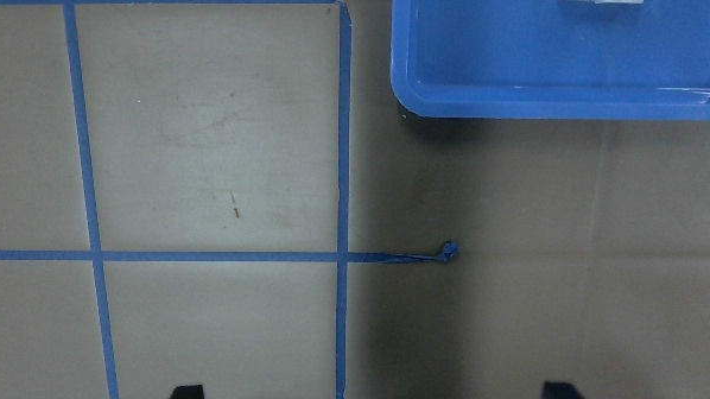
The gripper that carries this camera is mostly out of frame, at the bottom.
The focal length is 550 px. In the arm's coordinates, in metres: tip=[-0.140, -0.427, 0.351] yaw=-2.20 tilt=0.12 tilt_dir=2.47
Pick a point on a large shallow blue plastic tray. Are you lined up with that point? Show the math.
Large shallow blue plastic tray: at (487, 44)
Going straight down, the gripper lands at: (350, 165)
Gap right in the picture ≈ 0.120 m
Gap up in the picture ≈ 0.105 m
Picture right, in the arm's axes = (cos(yaw), sin(yaw)) = (cos(-2.20), sin(-2.20)) = (-0.589, -0.808)
Picture up, in the arm's axes = (-sin(yaw), cos(yaw)) = (0.808, -0.589)
Move = gap right × picture right + gap up × picture up = 0.120 × (-0.589, -0.808) + 0.105 × (0.808, -0.589) = (0.014, -0.159) m
Goal = tip + move = (-0.140, -0.427) + (0.014, -0.159) = (-0.126, -0.586) m
Distance to move = √(0.014² + (-0.159)²) = 0.160 m
Lined up (within 0.02 m)? 0.160 ≥ 0.02, so no
